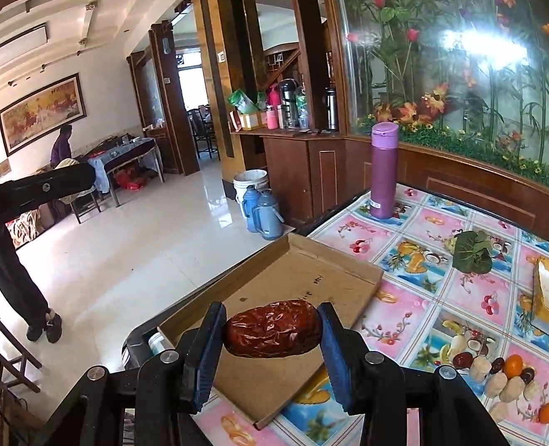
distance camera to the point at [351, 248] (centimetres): 49
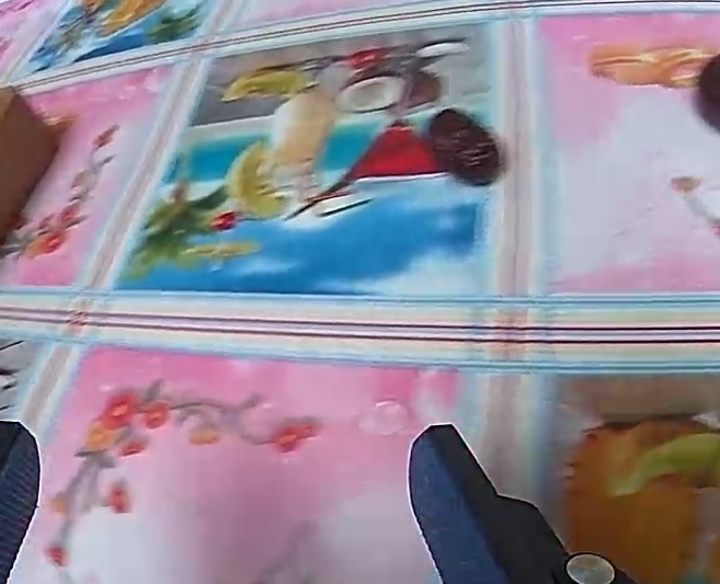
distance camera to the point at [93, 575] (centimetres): 16
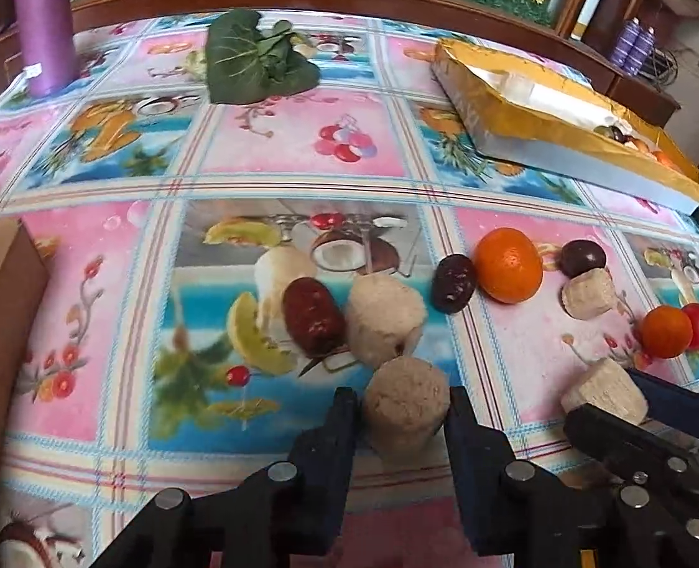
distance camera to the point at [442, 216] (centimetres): 20
